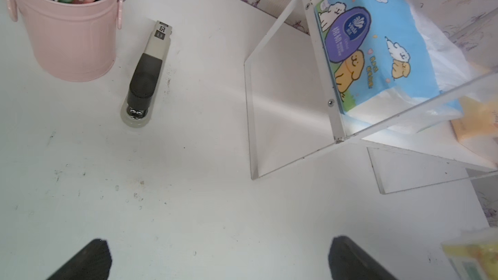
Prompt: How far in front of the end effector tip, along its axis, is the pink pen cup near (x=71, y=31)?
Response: 172 mm ahead.

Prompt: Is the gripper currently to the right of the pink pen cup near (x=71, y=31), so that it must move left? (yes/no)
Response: Yes.

